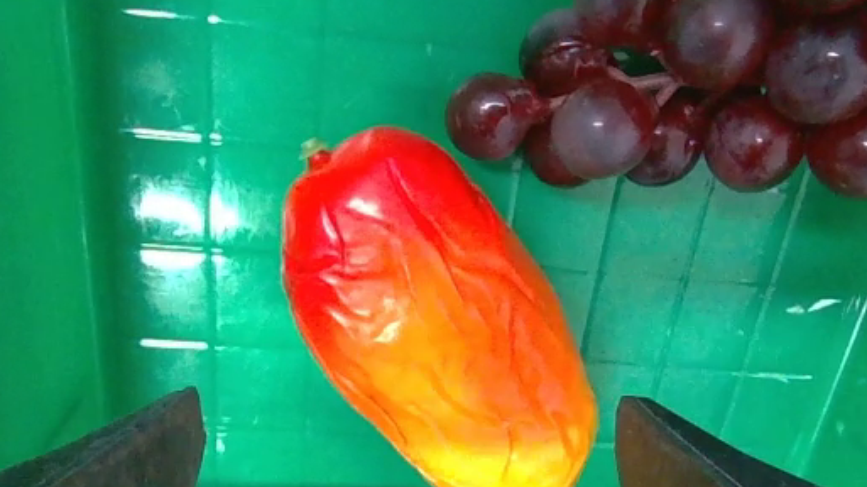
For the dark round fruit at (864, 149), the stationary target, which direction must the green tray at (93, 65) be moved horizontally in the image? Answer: right
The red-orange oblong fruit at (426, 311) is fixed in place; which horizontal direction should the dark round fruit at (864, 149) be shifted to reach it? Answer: left
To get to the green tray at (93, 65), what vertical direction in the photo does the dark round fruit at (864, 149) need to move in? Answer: up
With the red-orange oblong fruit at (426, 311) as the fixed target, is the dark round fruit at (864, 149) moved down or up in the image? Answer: down
